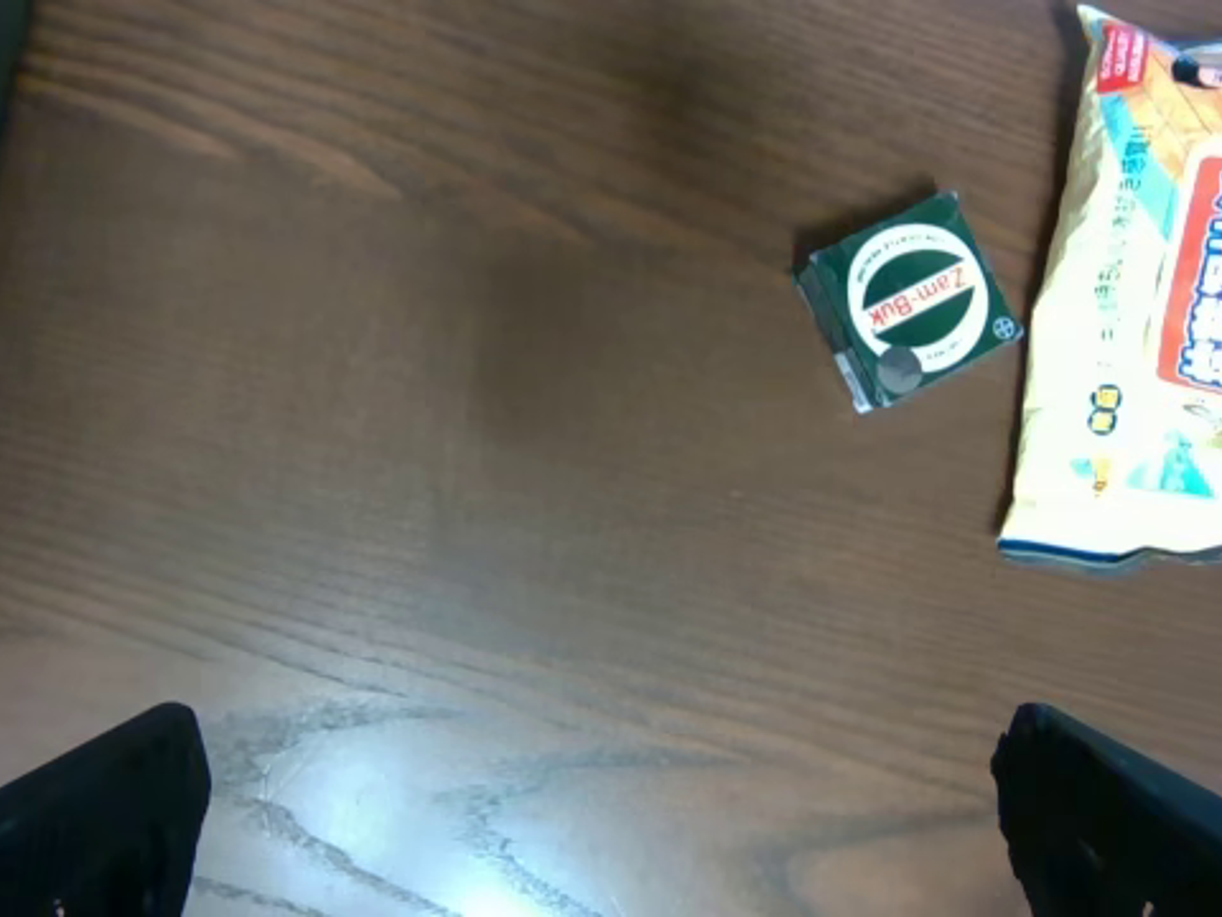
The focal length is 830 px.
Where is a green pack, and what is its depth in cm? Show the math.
Location: (902, 291)
Opposite edges: (828, 341), (983, 263)
Size in the image = √((983 - 828)² + (341 - 263)²) = 174 px
Physical size ≈ 6.5 cm
Depth = focal length × physical size / size in the image = 830 × 6.5 / 174 = 31.0 cm
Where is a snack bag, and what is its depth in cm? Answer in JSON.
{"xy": [1213, 398], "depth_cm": 29.6}
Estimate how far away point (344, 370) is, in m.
0.302
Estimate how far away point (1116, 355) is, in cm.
30.2
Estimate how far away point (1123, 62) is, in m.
0.311
